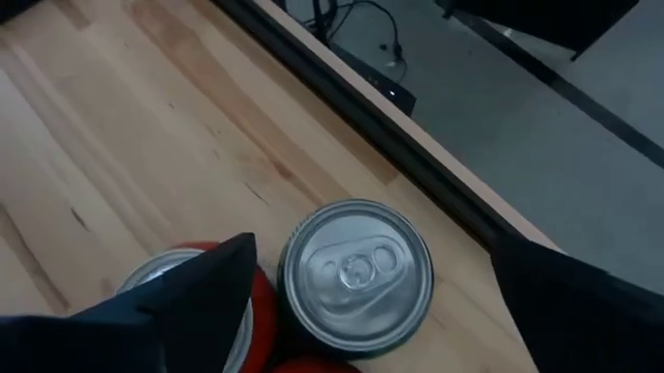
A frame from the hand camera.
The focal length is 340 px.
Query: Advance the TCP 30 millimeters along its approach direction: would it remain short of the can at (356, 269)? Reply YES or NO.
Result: NO.
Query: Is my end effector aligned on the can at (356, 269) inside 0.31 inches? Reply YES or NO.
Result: NO.
